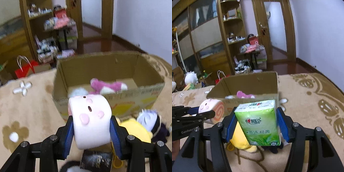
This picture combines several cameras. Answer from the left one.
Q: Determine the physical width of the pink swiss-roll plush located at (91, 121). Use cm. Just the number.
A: 4.4
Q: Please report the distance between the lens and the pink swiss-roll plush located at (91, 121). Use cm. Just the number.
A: 10.6
